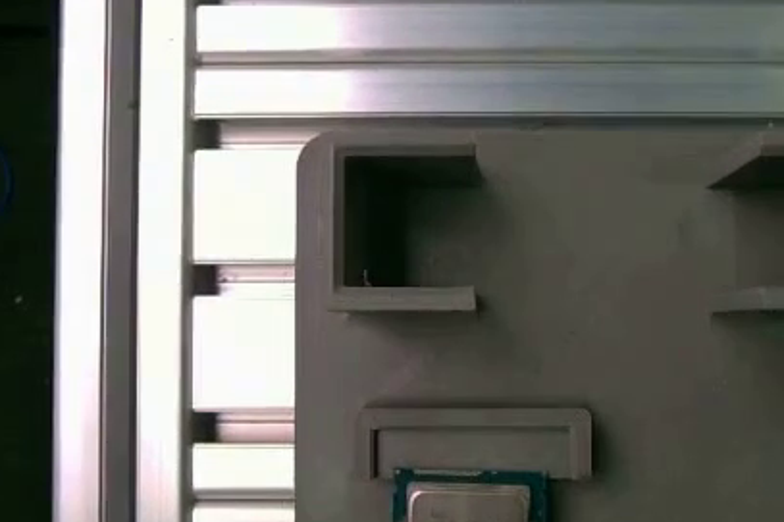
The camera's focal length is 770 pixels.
(1) How wide does the grey fixture block near <548, 440> measure in cm? Digits only.
Solution: 1.5
(2) How far off is the grey fixture block near <548, 440> from whoever took this picture in cm? Digits only.
Solution: 18.8
(3) Check the length of the grey fixture block near <548, 440>. In cm, please. Digits only.
Solution: 5.6
